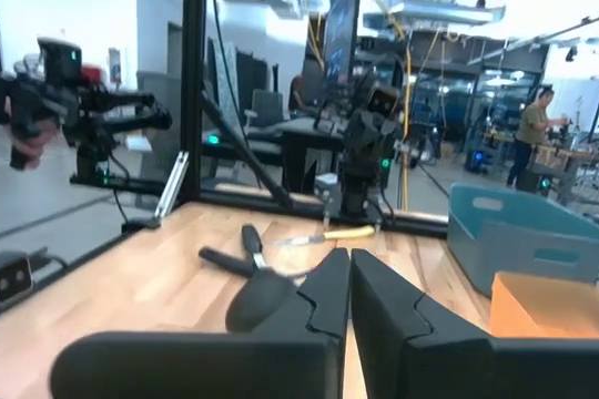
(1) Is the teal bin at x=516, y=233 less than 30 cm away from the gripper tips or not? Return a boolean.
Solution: false
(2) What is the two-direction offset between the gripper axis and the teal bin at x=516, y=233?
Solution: right by 25.1 cm, down by 15.1 cm
